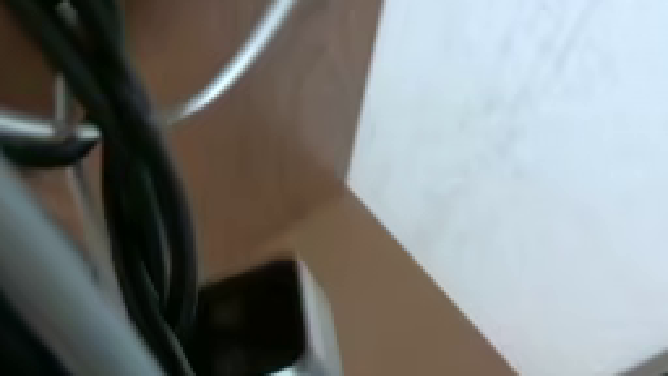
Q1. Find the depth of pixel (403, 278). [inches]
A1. That's 40.5 inches.

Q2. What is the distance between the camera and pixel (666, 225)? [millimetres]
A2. About 597 millimetres.

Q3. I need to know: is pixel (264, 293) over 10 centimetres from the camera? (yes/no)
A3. Yes.

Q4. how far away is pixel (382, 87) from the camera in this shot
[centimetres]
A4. The camera is 82.1 centimetres from pixel (382, 87).

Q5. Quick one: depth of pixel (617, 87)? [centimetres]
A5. The depth is 54.9 centimetres.

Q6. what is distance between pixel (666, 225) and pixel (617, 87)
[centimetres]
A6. Roughly 11.3 centimetres.

